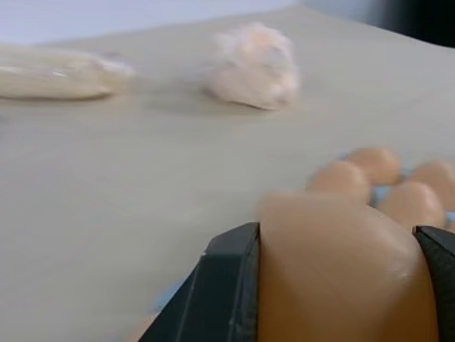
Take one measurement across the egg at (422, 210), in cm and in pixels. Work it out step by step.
Physical span ≈ 3.6 cm
Edge pixels: (391, 189), (443, 225)
Apparent span = √((443 - 391)² + (225 - 189)²) = 63 px
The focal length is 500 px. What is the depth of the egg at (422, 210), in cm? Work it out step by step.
Distance from the camera = focal length × physical span / apparent span = 500 × 3.6 / 63 = 28.6 cm
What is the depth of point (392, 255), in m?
0.09
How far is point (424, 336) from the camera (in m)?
0.09
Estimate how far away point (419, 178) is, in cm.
31.7
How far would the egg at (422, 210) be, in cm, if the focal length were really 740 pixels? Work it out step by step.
Distance from the camera = focal length × physical span / apparent span = 740 × 3.6 / 63 = 42.3 cm
